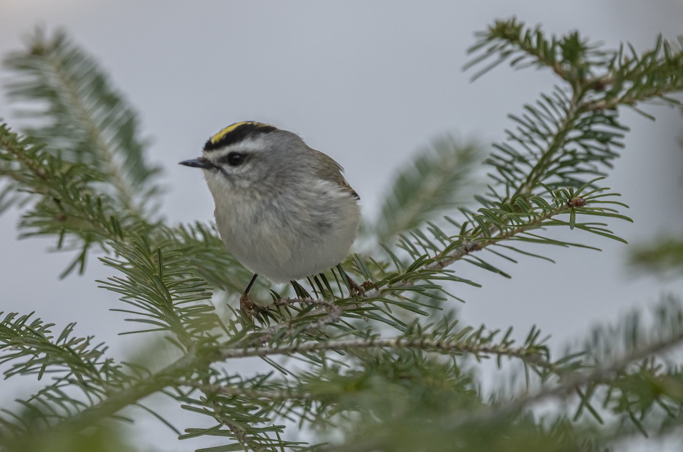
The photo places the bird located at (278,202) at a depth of 302mm.
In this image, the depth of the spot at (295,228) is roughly 294mm.
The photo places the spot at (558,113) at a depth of 283mm.
